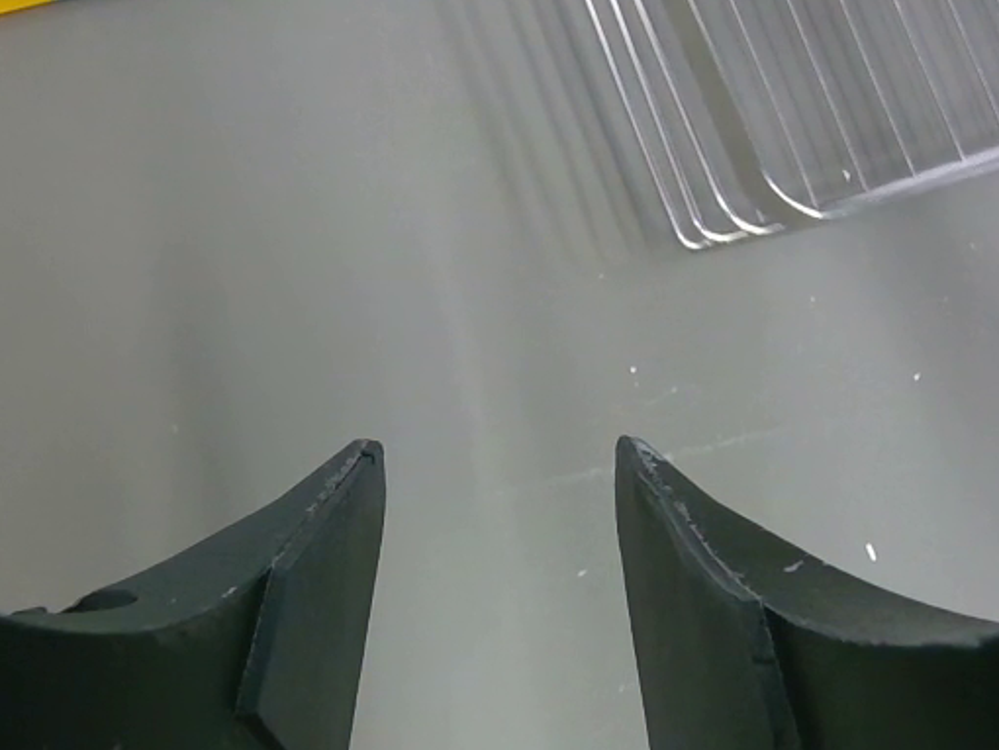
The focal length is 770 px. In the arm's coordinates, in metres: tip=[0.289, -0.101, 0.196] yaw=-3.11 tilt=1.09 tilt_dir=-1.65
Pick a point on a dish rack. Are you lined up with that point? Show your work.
Dish rack: at (802, 55)
Spot straight below the gripper: (417, 490)
Offset right in the picture: about 0.190 m
Offset up in the picture: about 0.218 m
Picture right, in the arm's axes = (cos(yaw), sin(yaw)) = (cos(-3.11), sin(-3.11)) = (-1.000, -0.032)
Picture up, in the arm's axes = (-sin(yaw), cos(yaw)) = (0.032, -1.000)
Move = offset right * picture right + offset up * picture up = 0.190 * (-1.000, -0.032) + 0.218 * (0.032, -1.000) = (-0.183, -0.224) m
New position = tip + move = (0.289, -0.101) + (-0.183, -0.224) = (0.106, -0.325) m
Distance to move = sqrt((-0.183)^2 + (-0.224)^2) = 0.289 m
Lined up (within 0.02 m)? 0.289 >= 0.02, so no
